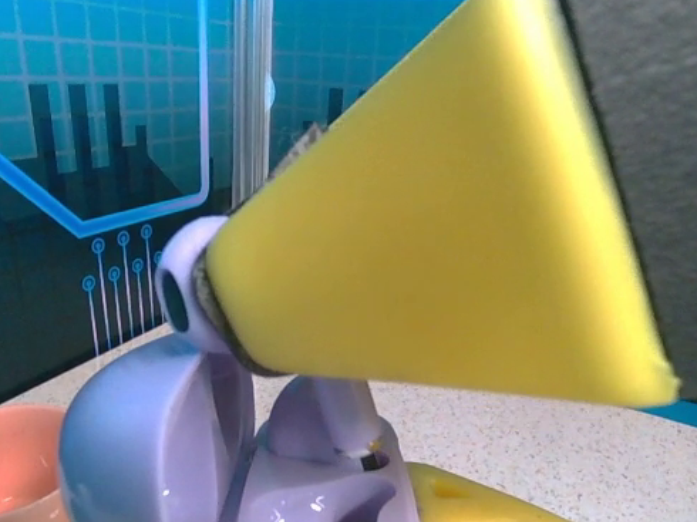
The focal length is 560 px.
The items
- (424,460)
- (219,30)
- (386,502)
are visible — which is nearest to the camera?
(386,502)

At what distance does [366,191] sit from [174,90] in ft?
2.257

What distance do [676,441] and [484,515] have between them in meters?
0.594

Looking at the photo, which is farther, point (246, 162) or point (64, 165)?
point (246, 162)

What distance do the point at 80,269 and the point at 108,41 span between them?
0.241 metres

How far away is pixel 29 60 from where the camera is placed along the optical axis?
0.498 meters

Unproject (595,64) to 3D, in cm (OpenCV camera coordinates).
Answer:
(1.7, -1.3, 3.9)

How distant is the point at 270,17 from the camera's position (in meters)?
0.743

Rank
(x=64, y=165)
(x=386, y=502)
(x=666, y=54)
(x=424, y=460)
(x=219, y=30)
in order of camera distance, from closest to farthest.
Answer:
(x=666, y=54) → (x=386, y=502) → (x=424, y=460) → (x=64, y=165) → (x=219, y=30)

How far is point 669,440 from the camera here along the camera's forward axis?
554 mm

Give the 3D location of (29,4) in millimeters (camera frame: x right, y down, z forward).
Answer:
(-286, -229, 490)

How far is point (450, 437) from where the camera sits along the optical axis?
0.529 meters

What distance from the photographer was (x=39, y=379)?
22.24 inches

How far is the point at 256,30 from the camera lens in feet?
2.417

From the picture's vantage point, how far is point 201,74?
70.4 cm

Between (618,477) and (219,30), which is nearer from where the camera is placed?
(618,477)

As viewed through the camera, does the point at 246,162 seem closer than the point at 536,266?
No

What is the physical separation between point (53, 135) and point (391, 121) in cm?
58.1

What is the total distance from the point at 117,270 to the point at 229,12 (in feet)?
1.201

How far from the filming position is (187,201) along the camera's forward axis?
0.726 metres

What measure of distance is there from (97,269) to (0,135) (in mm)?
178

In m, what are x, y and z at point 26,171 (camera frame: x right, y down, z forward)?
(-0.306, -0.085, 0.512)

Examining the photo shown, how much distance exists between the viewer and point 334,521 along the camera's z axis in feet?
0.196
